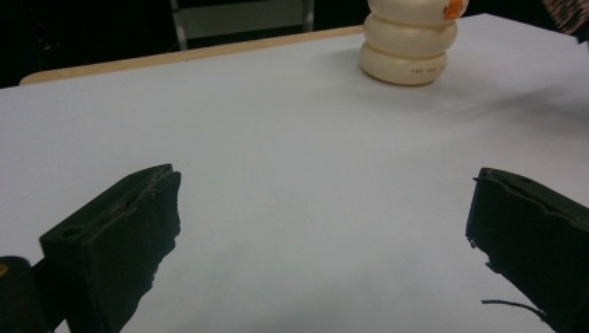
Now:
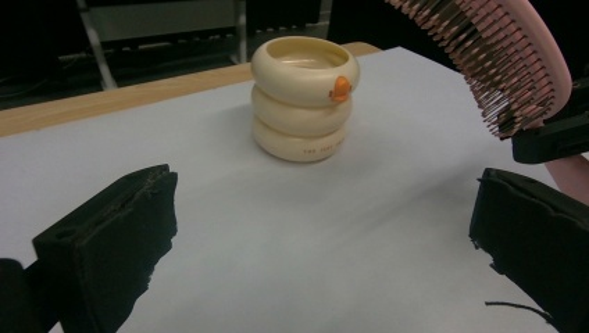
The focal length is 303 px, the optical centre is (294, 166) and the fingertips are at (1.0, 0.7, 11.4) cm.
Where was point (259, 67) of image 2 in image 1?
out of view
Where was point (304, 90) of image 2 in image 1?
[421, 7]
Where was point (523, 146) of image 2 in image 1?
out of view
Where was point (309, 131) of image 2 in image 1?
[418, 51]
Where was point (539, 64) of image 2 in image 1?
out of view
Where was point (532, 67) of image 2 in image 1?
out of view
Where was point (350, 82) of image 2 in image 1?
[462, 2]
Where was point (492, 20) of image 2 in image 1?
out of view
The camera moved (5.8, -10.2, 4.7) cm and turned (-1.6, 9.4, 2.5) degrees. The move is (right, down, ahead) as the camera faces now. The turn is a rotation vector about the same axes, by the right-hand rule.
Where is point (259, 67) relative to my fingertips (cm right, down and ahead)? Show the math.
In image 1: out of view, so can't triangulate
Depth by eye ≈ 26.5 cm
Right of the camera = (x - centre x) × depth / focal length = (259 - 294) × 26.5 / 303 = -3.1 cm
Down from the camera = (y - centre y) × depth / focal length = (67 - 166) × 26.5 / 303 = -8.7 cm
Offset = (right, down, depth) - fingertips = (-3.1, -8.7, 26.5) - (1.0, 0.7, 11.4) = (-4.1, -9.4, 15.1) cm
Between the fingers? no
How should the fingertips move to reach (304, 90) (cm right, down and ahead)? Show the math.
In image 1: (421, 7)
Lens distortion: small
Corrected for the turn = (421, 7) rotated by (1.6, -9.4, -2.5) degrees = (360, 0)
Shift in y = 0 - 90 = -90 px
Pixels from centre = 0 - 166 = -166 px
Depth = (focal length × move down - pixels from centre × move ahead) / shift = (303 × (-10.2) - (-166) × 4.7) / (-90) = (-3090.6 - (-780.2)) / (-90) = -2310.4 / (-90) = 25.7 cm
Right of the camera = (x - centre x) × depth / focal length = (304 - 294) × 25.7 / 303 = 0.8 cm
Down from the camera = (y - centre y) × depth / focal length = (90 - 166) × 25.7 / 303 = -6.4 cm
Offset = (right, down, depth) - fingertips = (0.8, -6.4, 25.7) - (1.0, 0.7, 11.4) = (-0.2, -7.1, 14.3) cm
Between the fingers? no
